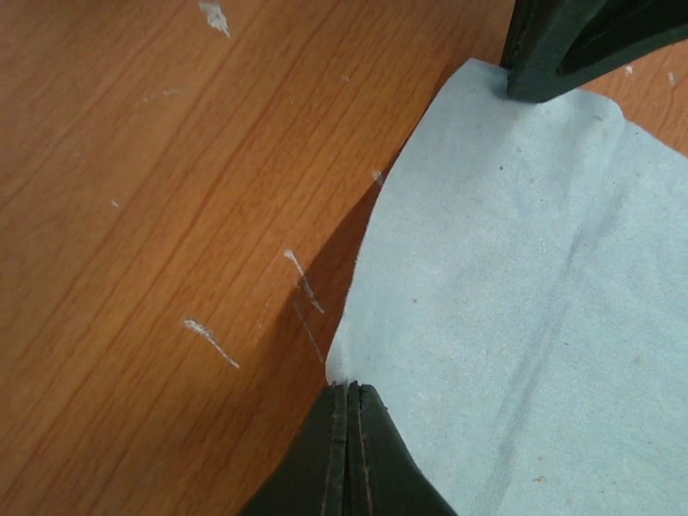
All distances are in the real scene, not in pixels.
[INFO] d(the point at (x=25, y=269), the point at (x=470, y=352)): 0.124 metres
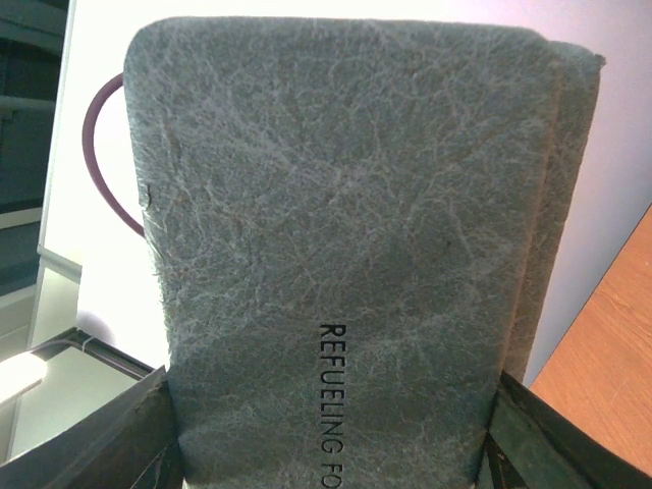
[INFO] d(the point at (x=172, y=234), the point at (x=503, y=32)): 0.057 metres
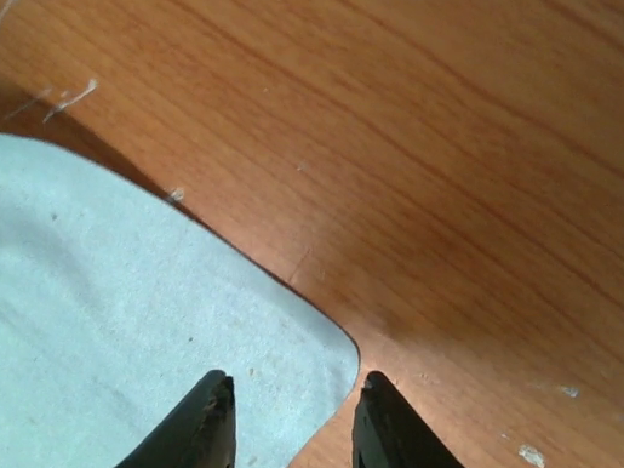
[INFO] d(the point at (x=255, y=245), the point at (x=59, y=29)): 0.074 metres
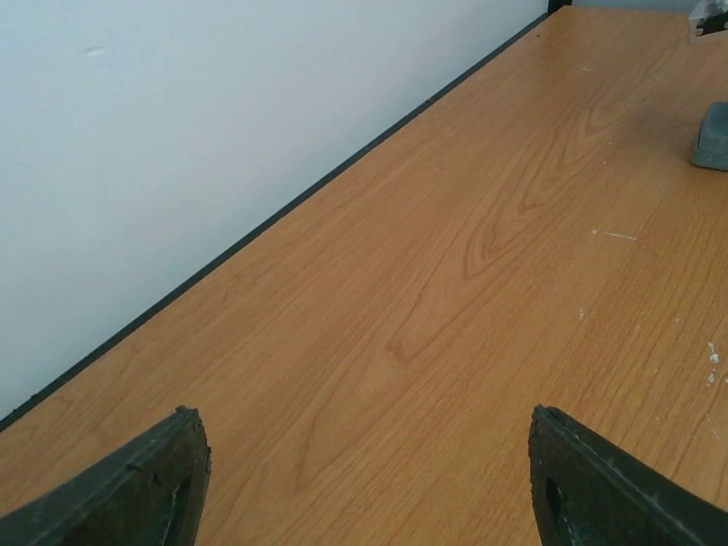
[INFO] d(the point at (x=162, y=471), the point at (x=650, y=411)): 0.282 metres
